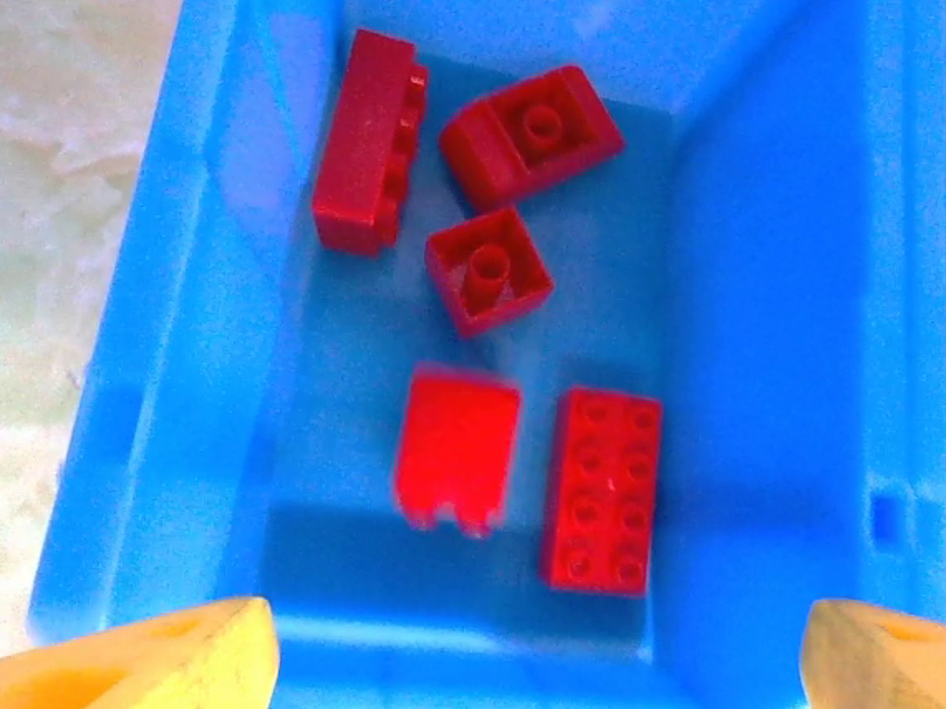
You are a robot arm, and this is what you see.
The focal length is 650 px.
- Roughly how long would you say the small red plastic brick at pixel (527, 138) is? Measure in cm. Number only.
= 5.8
- what depth is the small red plastic brick at pixel (527, 138) at
Measure in cm. Number only.
= 22.1
- Planning a pinch grasp: is the small red plastic brick at pixel (527, 138) narrower than the 2 cm finger gap? (yes/no)
= no
- What's the camera depth reading for the blue tray at pixel (764, 270)? Measure in cm. Number only.
= 18.1
